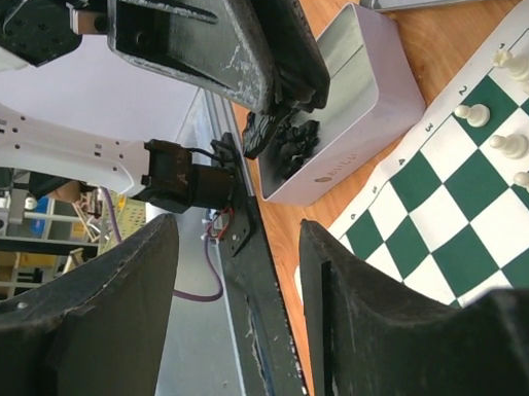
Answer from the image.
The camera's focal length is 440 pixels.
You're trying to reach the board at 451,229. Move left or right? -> Right
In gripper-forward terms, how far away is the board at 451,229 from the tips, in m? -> Around 0.087 meters
